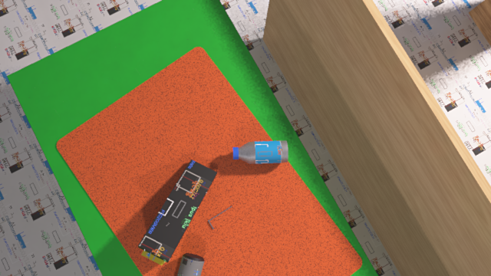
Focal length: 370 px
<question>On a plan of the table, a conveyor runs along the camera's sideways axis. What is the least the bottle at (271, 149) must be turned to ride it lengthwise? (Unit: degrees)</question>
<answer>2°.</answer>
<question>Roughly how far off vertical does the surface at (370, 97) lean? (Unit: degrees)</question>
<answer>0°.</answer>
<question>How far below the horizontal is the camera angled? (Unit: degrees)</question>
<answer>81°.</answer>
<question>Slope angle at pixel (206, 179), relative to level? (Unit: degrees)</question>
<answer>25°.</answer>
